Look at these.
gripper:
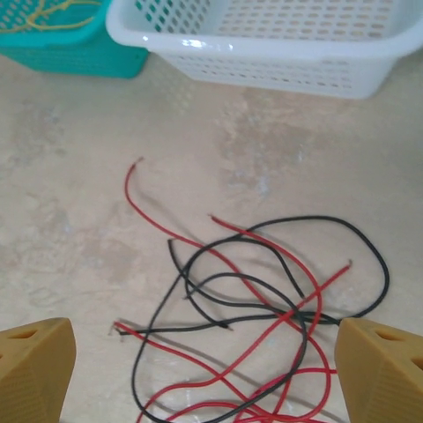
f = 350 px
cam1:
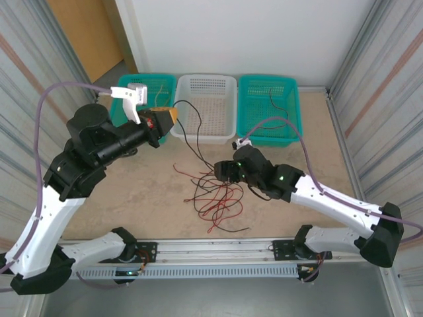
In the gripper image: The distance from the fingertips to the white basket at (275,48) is 20.3cm.
